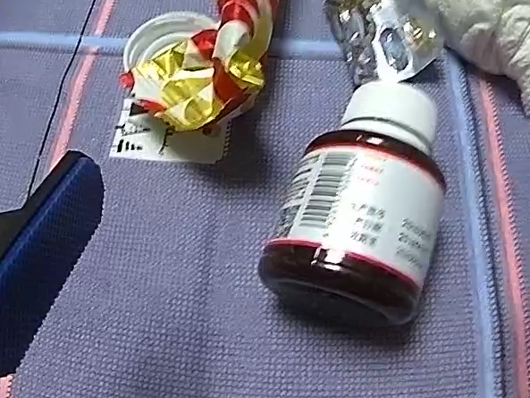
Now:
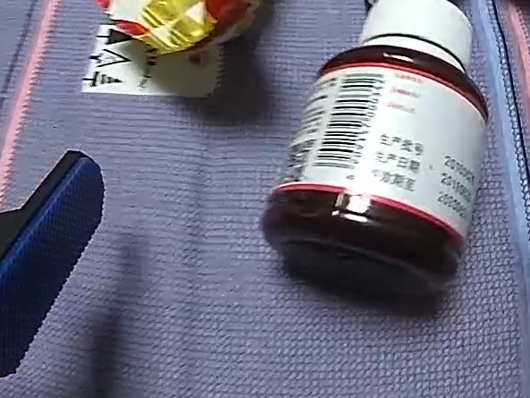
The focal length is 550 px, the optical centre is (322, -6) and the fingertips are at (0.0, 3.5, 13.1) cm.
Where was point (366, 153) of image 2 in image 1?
[339, 216]
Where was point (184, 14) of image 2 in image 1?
[196, 95]
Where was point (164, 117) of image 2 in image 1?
[179, 180]
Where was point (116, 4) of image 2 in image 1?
[138, 85]
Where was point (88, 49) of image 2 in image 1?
[113, 120]
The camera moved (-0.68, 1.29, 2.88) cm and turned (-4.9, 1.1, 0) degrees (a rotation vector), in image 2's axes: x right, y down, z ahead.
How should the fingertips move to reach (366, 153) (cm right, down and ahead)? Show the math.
In image 1: (339, 216)
Lens distortion: large, but it mostly cancels out here
Corrected for the turn = (339, 216) rotated by (4.9, -1.1, 0) degrees = (328, 163)
Disparity in x = 328 - 366 = -38 px
Pixels from centre = 328 - 322 = 6 px
Depth = (focal length * move right - pixels from centre * move ahead) / disparity = (550 * (-0.68) - 6 * 2.88) / (-38) = (-374 - 17.28) / (-38) = -391.28 / (-38) = 10.3 cm
Right of the camera = (x - centre x) * depth / focal length = (366 - 322) * 10.3 / 550 = 0.8 cm
Down from the camera = (y - centre y) * depth / focal length = (153 - (-6)) * 10.3 / 550 = 3.0 cm
Offset = (right, down, depth) - fingertips = (0.8, 3.0, 10.3) - (0.0, 3.5, 13.1) = (0.8, -0.5, -2.8) cm
Would the fingertips close on that exact spot? maybe
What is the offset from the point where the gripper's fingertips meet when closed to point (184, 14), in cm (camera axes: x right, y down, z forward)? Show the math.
In image 1: (196, 95)
Lens distortion: too large to triangulate
Estimated depth ~ 14.4 cm
Right of the camera = (x - centre x) * depth / focal length = (184 - 322) * 14.4 / 550 = -3.6 cm
Down from the camera = (y - centre y) * depth / focal length = (14 - (-6)) * 14.4 / 550 = 0.5 cm
Offset = (right, down, depth) - fingertips = (-3.6, 0.5, 14.4) - (0.0, 3.5, 13.1) = (-3.6, -3.0, 1.3) cm
Would the fingertips close on that exact spot? no
